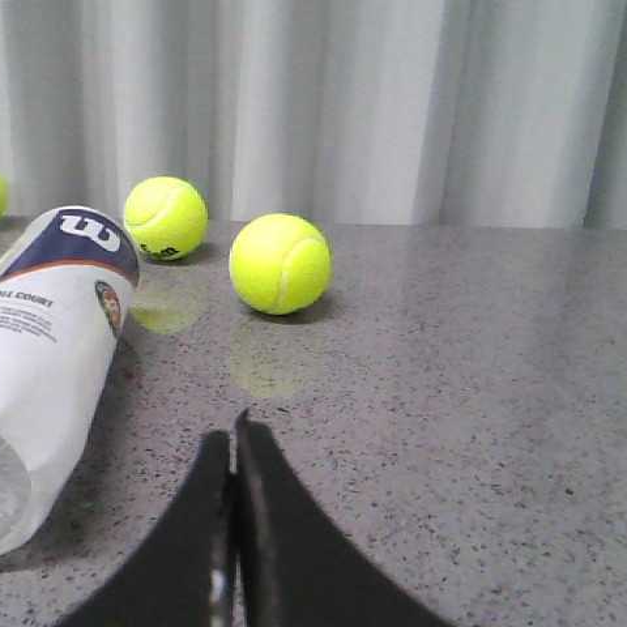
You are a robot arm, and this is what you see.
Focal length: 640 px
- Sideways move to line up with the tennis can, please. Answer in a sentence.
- To be in line with the tennis can, the fingertips should slide 8 cm to the left.
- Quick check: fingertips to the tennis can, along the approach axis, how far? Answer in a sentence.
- The approach-axis offset between the TCP and the tennis can is 9 cm.
